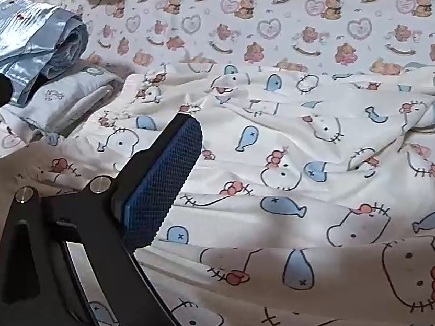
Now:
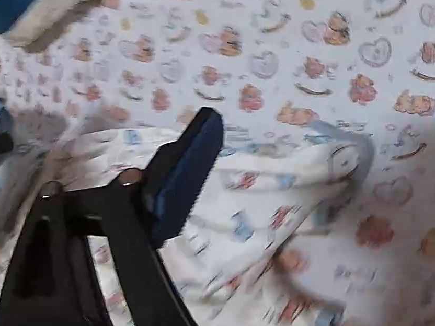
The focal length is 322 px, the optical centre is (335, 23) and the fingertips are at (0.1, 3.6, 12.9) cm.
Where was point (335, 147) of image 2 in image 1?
out of view
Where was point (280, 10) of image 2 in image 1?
out of view
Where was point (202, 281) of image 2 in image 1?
[344, 158]
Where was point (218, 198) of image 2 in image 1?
[347, 98]
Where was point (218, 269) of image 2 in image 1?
[358, 149]
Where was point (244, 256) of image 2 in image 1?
[382, 135]
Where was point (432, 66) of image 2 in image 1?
out of view
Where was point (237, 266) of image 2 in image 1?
[376, 145]
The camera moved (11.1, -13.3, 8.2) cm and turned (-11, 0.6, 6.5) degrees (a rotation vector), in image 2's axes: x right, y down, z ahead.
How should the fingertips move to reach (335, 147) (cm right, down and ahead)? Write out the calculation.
Same point in image 1: out of view, so can't triangulate
Estimated depth ≈ 26.3 cm
Right of the camera ≈ 0.0 cm
Down from the camera ≈ 10.7 cm
Offset = (right, down, depth) - fingertips = (0.0, 10.7, 26.3) - (0.1, 3.6, 12.9) = (-0.1, 7.1, 13.4) cm
Would closing now pinch that exact spot? no
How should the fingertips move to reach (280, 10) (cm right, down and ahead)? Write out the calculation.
Same point in image 1: out of view, so can't triangulate
Estimated depth ≈ 35.9 cm
Right of the camera ≈ -6.3 cm
Down from the camera ≈ -1.5 cm
Offset = (right, down, depth) - fingertips = (-6.3, -1.5, 35.9) - (0.1, 3.6, 12.9) = (-6.4, -5.1, 23.0) cm
Would closing now pinch that exact spot? no
